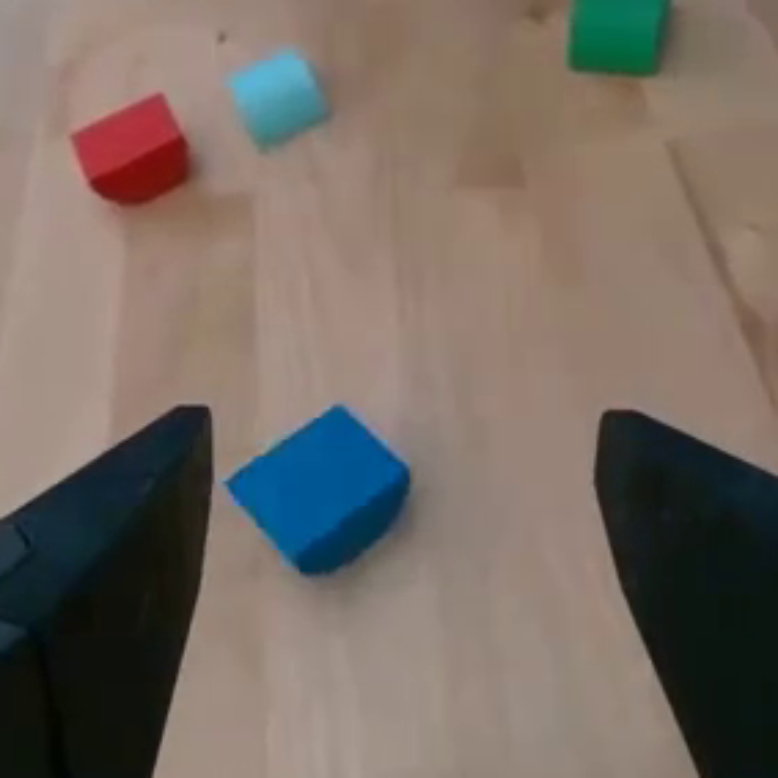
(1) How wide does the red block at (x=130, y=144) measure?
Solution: 37 mm.
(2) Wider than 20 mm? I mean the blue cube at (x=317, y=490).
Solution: Yes.
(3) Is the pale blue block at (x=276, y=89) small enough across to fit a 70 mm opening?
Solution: Yes.
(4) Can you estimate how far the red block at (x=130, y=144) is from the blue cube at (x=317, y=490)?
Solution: 157 mm.
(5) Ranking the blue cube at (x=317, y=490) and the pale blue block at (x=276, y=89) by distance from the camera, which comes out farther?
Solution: The pale blue block.
